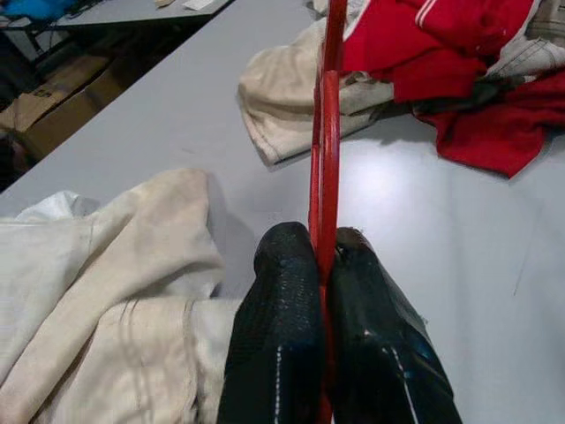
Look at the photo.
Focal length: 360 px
<question>Work out whether the point at (70, 26) or the point at (303, 127) is the more distant one.</question>
<answer>The point at (70, 26) is further away.</answer>
<question>More than 100mm between the camera and the point at (168, 334)? (yes/no)</question>
<answer>Yes.</answer>
<question>What is the true 3D distance from the point at (302, 35) to the point at (538, 346)? Report lengths in mm. A rough figure will do.</question>
<answer>The distance is about 442mm.</answer>
<question>What's the distance to the point at (264, 181) from the camera position? Report lengths in mm. A rough figure will do.</question>
<answer>The camera is 391mm from the point at (264, 181).</answer>
<question>camera to the point at (302, 35) distance pls
Report lengths in mm. A rough figure will do.</question>
<answer>Looks like 488mm.</answer>
<question>100mm: is the point at (329, 277) farther than that from the camera? (yes/no)</question>
<answer>No.</answer>
<question>If I'm looking through this camera, how far away is the point at (538, 346)? Report lengths in mm. A rough figure will do.</question>
<answer>The point at (538, 346) sits about 222mm away.</answer>
<question>need distance the point at (168, 334) to the point at (329, 277)
Report lengths in mm. A rough figure will do.</question>
<answer>roughly 161mm</answer>
